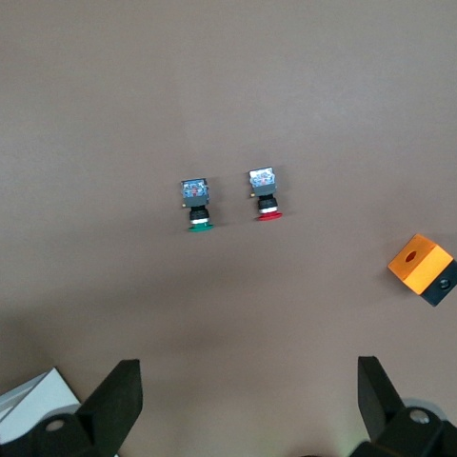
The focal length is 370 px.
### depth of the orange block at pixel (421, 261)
The depth is 52.7 centimetres.

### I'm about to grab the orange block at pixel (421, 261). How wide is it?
About 7.1 centimetres.

